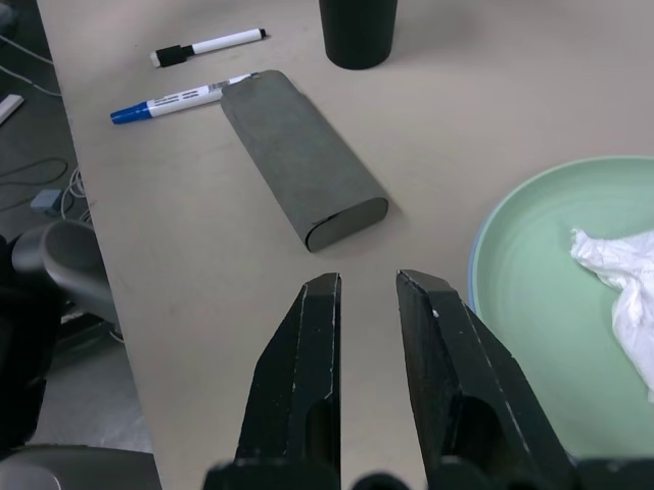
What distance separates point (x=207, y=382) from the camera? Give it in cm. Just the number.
9.7
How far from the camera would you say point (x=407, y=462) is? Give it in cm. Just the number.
7.6
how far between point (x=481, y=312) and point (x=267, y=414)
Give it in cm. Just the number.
11.0
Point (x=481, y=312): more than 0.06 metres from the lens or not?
Yes
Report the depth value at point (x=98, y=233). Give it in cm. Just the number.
23.1
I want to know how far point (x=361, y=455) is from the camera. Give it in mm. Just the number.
78
